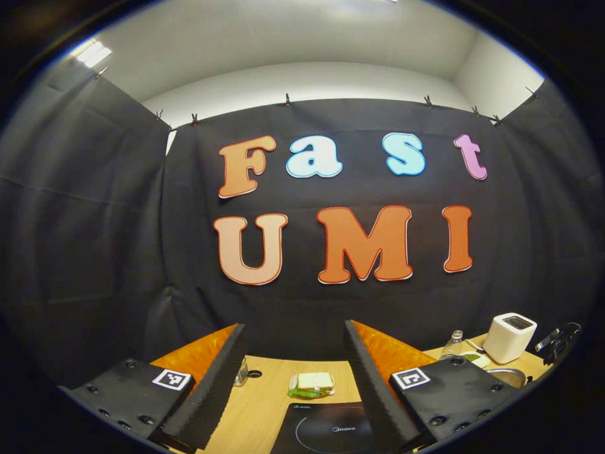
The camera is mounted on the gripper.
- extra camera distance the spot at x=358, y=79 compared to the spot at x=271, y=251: 0.640 metres
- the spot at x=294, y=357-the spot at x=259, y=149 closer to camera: The spot at x=294, y=357
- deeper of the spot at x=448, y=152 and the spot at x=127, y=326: The spot at x=448, y=152
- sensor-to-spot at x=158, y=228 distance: 0.687 metres
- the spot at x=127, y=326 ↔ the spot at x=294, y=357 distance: 0.615 metres
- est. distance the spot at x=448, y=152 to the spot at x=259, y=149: 0.793 metres
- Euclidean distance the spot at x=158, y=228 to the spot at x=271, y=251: 0.479 metres
